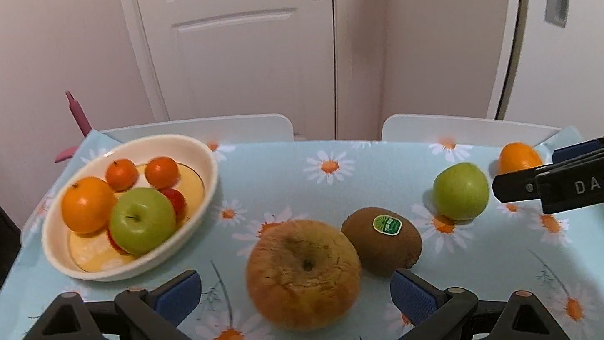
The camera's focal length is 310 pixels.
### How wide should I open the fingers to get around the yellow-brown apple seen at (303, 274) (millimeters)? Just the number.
68

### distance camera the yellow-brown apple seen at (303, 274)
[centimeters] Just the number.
17

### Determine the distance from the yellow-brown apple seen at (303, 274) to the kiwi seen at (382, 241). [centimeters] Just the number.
7

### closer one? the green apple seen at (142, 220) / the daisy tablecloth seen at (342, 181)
green apple

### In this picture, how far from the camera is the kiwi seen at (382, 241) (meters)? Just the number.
0.21

